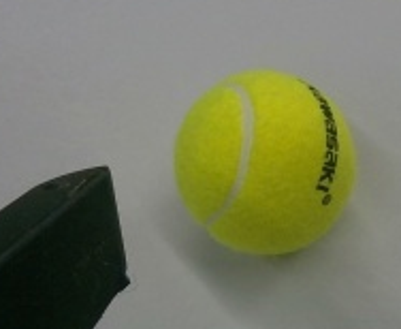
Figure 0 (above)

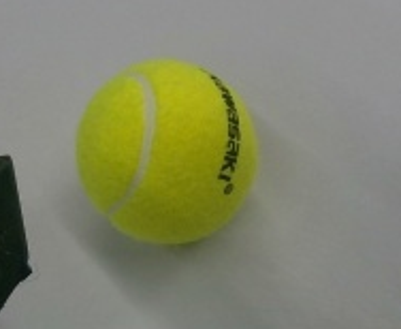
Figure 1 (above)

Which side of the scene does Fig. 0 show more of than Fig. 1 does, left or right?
Left.
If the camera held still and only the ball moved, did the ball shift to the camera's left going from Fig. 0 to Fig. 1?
Yes.
